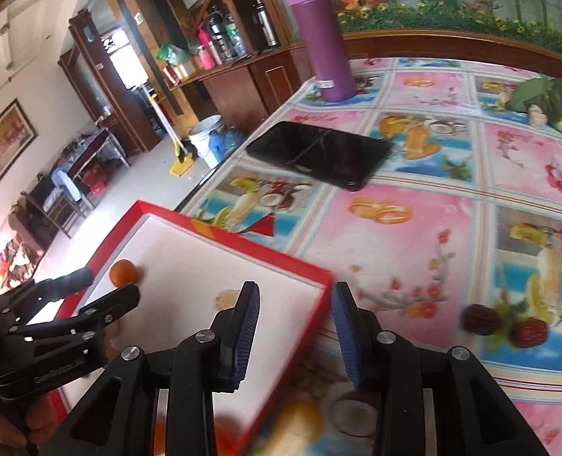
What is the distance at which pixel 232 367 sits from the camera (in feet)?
0.220

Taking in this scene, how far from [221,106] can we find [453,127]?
1566mm

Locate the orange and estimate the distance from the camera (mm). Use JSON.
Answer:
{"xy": [123, 272], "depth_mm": 208}

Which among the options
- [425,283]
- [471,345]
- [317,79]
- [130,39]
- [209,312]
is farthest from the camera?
[130,39]

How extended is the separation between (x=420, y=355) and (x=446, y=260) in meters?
0.105

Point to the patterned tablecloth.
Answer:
(522,162)

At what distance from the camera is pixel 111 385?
0.051 metres

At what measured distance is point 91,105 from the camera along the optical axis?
320.2cm

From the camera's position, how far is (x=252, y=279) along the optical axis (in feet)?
0.618

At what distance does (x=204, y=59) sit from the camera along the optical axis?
1.361 metres

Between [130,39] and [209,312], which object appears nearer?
[209,312]

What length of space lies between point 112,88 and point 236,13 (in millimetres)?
2557

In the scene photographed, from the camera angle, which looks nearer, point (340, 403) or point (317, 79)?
point (340, 403)

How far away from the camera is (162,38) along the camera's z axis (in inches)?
53.67

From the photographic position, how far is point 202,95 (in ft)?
5.896

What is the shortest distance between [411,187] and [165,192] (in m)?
2.198

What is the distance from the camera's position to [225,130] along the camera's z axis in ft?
5.543

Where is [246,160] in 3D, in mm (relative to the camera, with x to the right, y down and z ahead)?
(-44, -85, 312)

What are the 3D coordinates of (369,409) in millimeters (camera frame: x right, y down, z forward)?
(48, 102, 109)
